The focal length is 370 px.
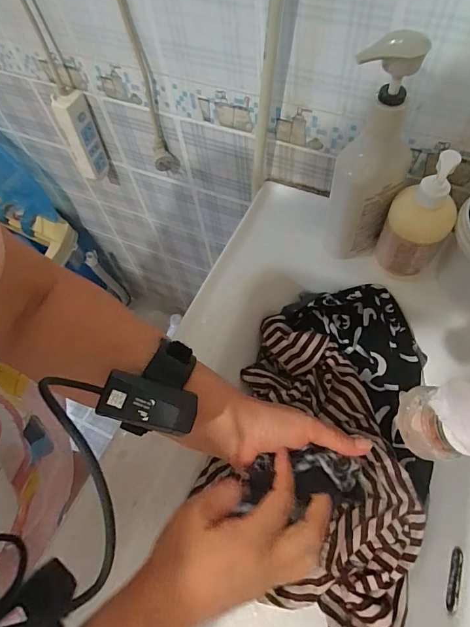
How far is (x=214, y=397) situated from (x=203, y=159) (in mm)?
458

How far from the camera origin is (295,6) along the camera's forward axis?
0.371 meters

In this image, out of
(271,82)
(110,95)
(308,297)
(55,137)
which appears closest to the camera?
(271,82)

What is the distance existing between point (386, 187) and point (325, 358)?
0.251 meters

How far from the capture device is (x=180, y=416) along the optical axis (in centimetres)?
28.7

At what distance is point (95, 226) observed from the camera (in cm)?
105.0

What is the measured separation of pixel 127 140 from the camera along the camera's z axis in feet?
2.242

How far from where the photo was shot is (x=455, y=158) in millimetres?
323

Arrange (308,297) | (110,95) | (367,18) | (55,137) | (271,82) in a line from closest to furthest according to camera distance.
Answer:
(367,18)
(271,82)
(308,297)
(110,95)
(55,137)

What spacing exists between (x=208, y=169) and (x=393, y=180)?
0.357 metres

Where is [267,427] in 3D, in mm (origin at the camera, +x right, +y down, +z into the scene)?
(30, 97, 332)

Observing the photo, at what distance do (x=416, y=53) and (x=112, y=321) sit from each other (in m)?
0.330

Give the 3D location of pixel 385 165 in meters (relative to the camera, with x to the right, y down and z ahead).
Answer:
(0.156, -0.153, 0.362)

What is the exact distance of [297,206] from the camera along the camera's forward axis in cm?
55.9

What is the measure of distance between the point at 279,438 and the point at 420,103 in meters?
0.382

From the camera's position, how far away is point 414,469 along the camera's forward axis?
0.491 metres

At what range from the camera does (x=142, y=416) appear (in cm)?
28.3

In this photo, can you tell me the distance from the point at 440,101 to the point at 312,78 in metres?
0.150

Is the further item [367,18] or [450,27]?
[367,18]

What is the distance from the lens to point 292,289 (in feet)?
1.787

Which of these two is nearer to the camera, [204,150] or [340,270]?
[340,270]

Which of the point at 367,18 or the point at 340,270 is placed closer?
the point at 367,18

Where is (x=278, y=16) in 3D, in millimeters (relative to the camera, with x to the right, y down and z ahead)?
(50, -339, 392)
